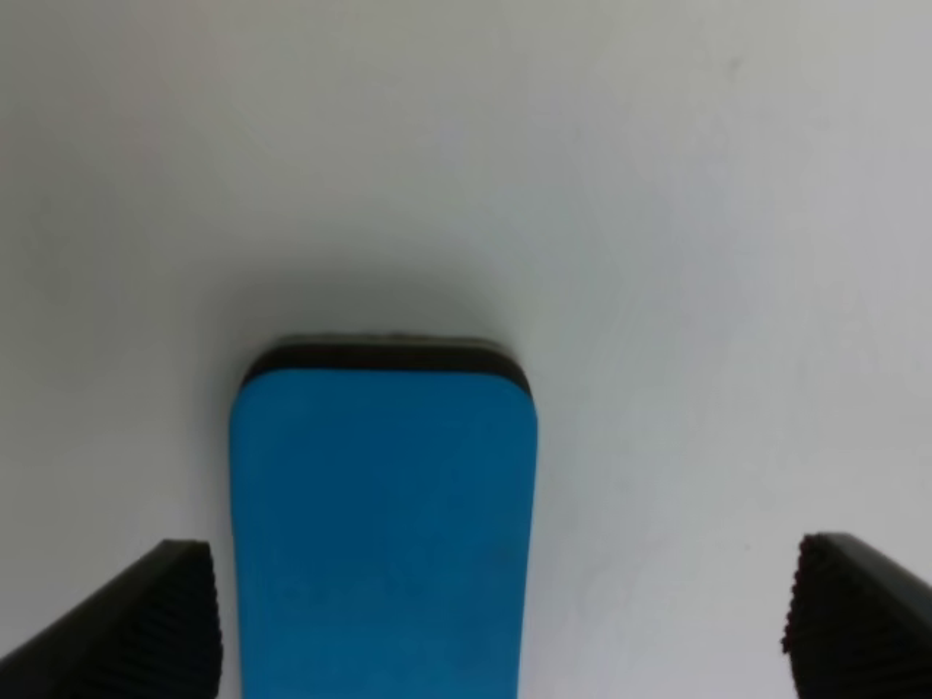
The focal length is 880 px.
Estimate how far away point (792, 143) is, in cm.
13.7
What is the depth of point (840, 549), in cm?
10.3
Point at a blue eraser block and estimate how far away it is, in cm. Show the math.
Location: (383, 459)
Opposite edges: (233, 521), (530, 521)
Span in pixels = 530 - 233 = 297 px
True span: about 4.7 cm
Depth = focal length * true span / span in pixels = 880 * 4.7 / 297 = 13.9 cm
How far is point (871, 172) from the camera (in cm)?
14.0
